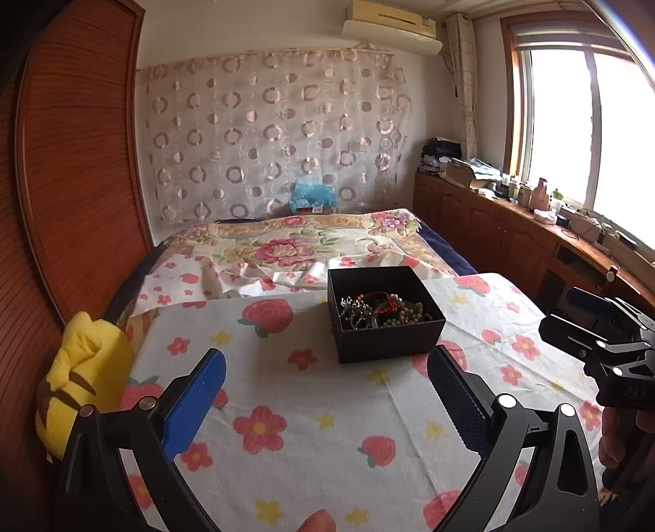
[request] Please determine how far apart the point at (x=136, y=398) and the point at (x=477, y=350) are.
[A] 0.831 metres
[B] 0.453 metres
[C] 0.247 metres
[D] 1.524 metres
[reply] B
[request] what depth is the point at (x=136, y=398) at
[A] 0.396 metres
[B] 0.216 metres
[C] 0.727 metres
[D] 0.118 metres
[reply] B
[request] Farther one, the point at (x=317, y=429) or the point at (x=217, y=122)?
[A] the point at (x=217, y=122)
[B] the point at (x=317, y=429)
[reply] A
